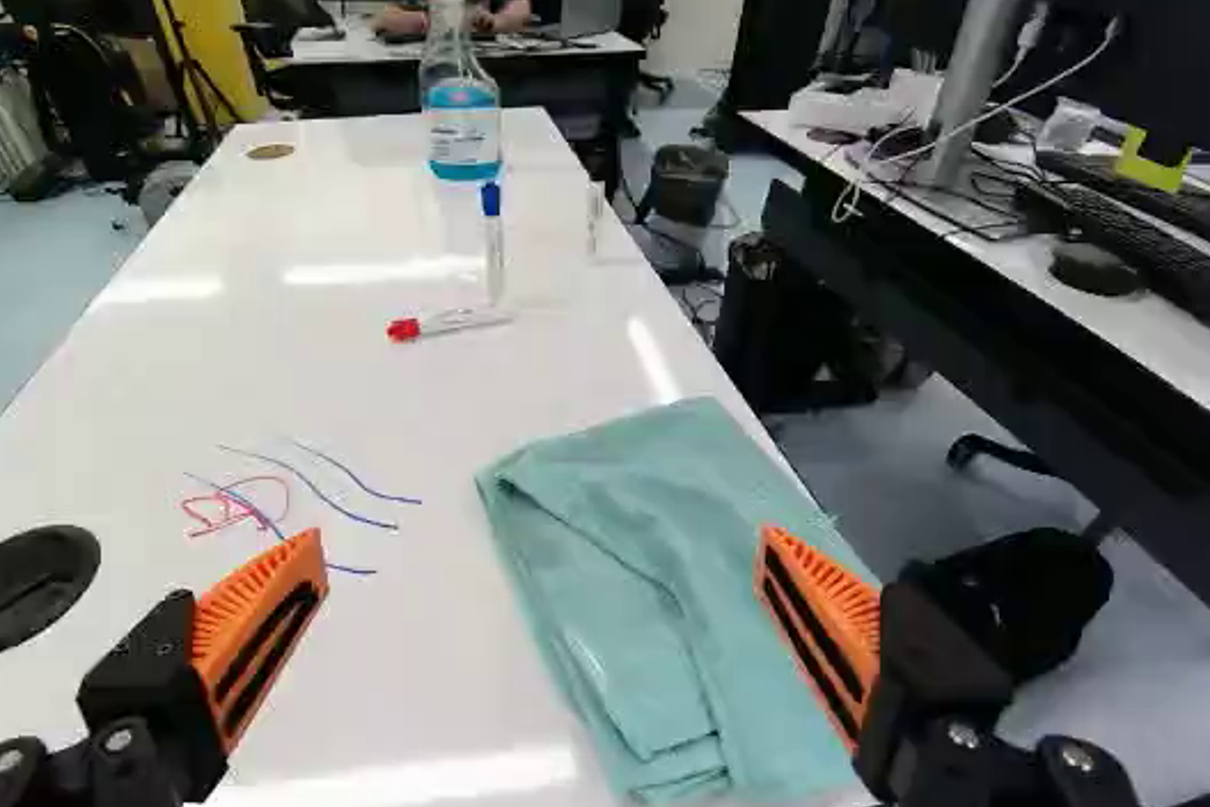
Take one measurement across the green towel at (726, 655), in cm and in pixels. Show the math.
Actual size ≈ 23.9 cm
Edge pixels: (622, 417), (791, 802)
Apparent size = √((791 - 622)² + (802 - 417)²) = 420 px
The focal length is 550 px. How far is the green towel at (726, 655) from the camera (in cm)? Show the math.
Depth = focal length · actual size / apparent size = 550 · 23.9 / 420 = 31.3 cm
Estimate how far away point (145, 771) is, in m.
0.098
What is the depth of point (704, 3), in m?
3.539
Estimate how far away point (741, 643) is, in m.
0.278
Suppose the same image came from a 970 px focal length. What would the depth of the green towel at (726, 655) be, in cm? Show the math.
Depth = focal length · actual size / apparent size = 970 · 23.9 / 420 = 55.2 cm
